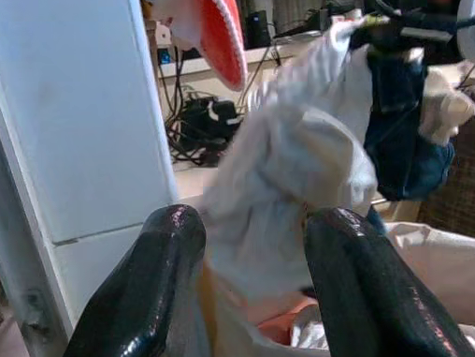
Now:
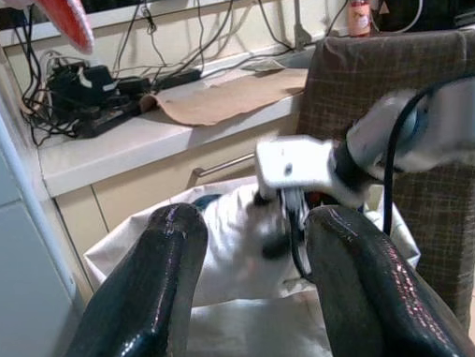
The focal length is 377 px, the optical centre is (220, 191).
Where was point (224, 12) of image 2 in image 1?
hidden
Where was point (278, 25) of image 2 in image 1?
hidden
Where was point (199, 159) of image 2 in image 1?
hidden
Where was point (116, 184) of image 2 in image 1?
hidden
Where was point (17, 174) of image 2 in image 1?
[172, 193]
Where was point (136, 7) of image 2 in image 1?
[266, 49]
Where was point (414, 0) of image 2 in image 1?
out of view
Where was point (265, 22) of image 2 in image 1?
hidden
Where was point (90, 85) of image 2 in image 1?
[216, 118]
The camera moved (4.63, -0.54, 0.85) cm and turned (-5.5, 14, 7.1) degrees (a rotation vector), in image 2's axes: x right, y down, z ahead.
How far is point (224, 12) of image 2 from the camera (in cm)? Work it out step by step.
In image 1: hidden, so can't triangulate
Estimated depth ≈ 108.8 cm
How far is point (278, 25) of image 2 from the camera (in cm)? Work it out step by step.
In image 1: hidden, so can't triangulate
Estimated depth ≈ 115.3 cm
